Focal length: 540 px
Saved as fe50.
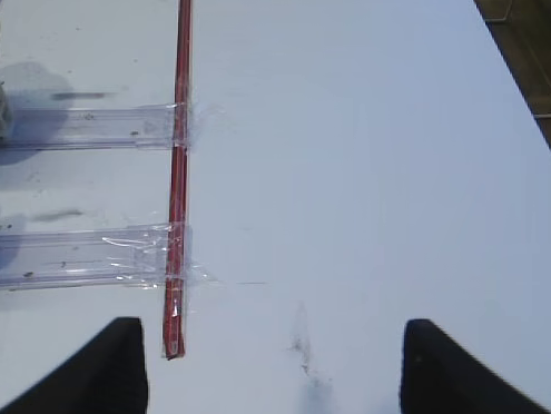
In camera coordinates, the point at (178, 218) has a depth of 0.348 metres.
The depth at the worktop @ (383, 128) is 0.404 metres.
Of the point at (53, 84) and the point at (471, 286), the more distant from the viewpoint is the point at (53, 84).
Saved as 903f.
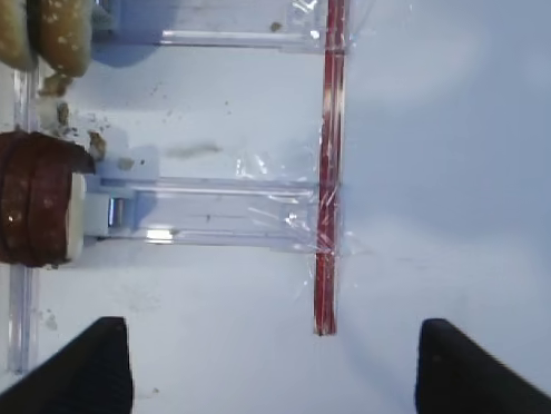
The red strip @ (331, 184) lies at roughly 0.293 metres from the camera.
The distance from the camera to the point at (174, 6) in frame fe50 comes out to 0.485 metres.
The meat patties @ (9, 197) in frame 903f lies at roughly 0.238 metres from the camera.
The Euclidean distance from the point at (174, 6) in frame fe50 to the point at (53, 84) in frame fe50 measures 0.134 metres.
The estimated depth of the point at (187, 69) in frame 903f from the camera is 0.294 metres.
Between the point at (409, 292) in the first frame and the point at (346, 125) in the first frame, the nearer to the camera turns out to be the point at (409, 292) in the first frame.
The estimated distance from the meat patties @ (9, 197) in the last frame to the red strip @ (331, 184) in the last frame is 0.156 metres.
